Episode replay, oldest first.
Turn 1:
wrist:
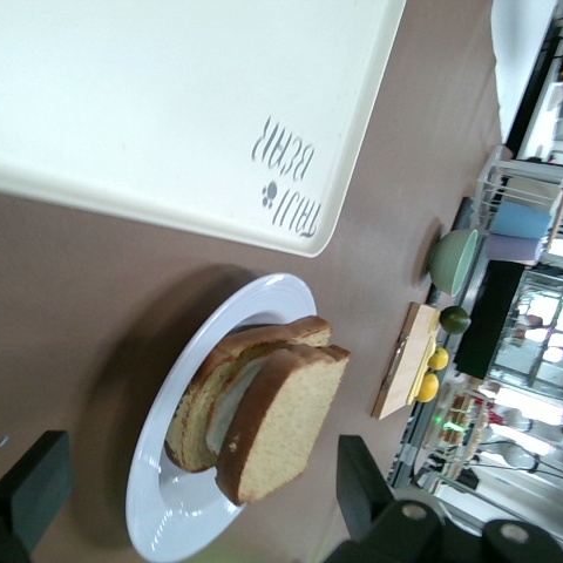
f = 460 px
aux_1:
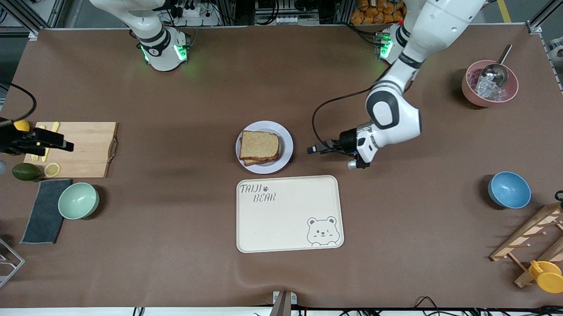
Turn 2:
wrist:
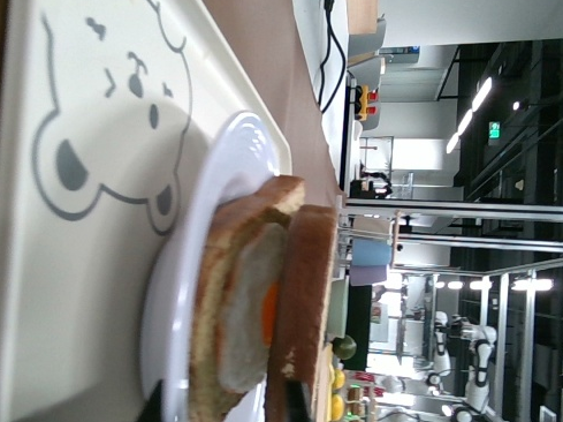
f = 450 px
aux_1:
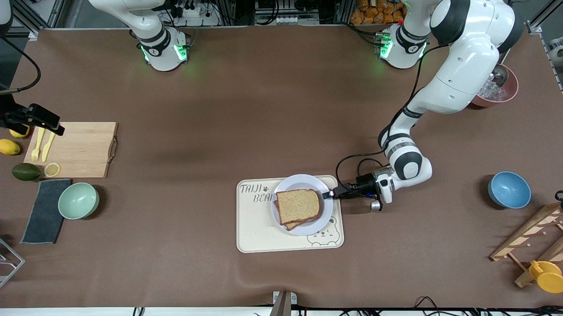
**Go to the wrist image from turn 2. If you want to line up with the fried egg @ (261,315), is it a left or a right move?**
right

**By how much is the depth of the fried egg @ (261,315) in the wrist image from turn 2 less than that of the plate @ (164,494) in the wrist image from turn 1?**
11.0 centimeters

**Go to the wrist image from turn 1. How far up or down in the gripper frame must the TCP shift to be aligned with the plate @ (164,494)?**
8.6 centimeters down

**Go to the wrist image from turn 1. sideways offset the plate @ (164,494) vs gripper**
3.4 centimeters to the left

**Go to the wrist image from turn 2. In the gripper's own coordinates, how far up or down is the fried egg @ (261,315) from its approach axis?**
3.3 centimeters up

